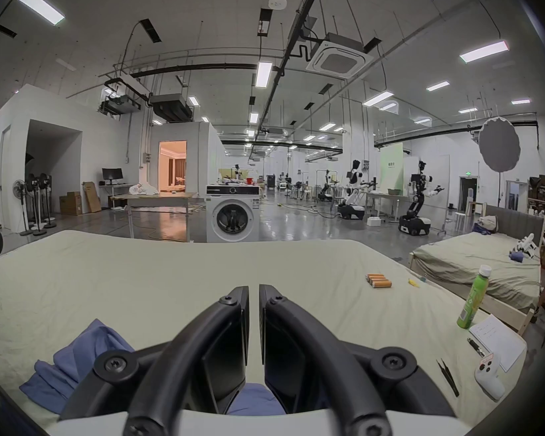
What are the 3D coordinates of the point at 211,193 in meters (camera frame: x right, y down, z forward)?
(-0.658, -0.266, 1.950)

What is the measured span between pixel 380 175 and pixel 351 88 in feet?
12.840

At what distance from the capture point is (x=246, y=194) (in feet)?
6.631

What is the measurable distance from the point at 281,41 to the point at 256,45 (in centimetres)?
78.0

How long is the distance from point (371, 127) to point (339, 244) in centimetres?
734.8

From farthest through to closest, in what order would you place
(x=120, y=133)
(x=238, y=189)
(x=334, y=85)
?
(x=334, y=85) > (x=120, y=133) > (x=238, y=189)

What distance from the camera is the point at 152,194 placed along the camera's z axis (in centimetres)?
193.2

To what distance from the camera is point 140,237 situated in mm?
2492

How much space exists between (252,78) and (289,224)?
6344 mm

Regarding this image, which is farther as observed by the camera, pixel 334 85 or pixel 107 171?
pixel 334 85

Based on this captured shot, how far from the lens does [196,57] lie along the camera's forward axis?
427.1cm

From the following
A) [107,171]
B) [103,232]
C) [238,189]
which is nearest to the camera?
[238,189]

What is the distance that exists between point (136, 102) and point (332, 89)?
8.001m

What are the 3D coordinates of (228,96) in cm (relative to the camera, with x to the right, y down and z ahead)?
(-197.7, -574.4, 751.2)

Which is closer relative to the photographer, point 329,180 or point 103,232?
point 103,232

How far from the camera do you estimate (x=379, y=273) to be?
681 millimetres

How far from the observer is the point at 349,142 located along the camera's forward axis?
6.528 metres

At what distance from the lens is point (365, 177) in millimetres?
6660

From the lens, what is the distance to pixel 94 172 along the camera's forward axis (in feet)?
12.432

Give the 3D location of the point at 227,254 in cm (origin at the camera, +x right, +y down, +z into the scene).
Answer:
(-20.5, 16.9, 84.7)

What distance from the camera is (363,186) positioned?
181.54 inches

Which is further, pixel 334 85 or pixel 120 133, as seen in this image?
pixel 334 85

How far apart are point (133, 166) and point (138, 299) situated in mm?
6804
